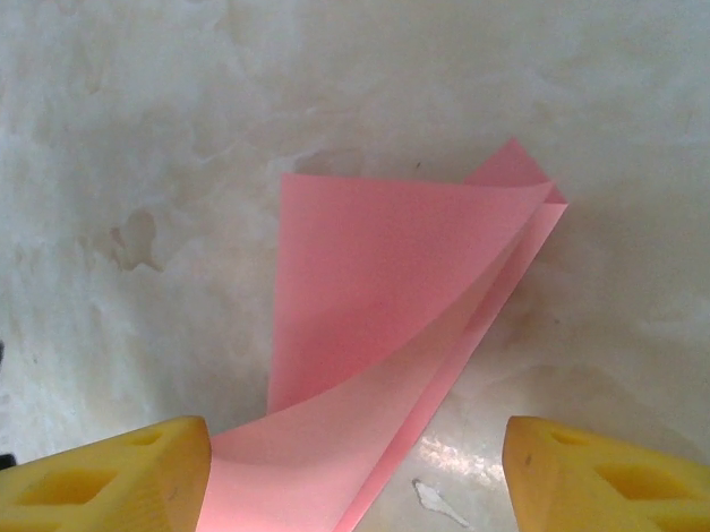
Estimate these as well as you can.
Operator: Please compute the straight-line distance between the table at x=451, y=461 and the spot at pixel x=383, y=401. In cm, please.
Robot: ~2.3 centimeters
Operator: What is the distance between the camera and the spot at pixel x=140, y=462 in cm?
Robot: ~7.0 centimeters
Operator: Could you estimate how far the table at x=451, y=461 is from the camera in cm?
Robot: ~11.3 centimeters
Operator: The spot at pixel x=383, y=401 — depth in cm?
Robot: ~12.2 centimeters
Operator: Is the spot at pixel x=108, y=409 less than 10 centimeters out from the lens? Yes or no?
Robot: No
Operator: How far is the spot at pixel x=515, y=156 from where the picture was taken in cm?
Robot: ~9.8 centimeters
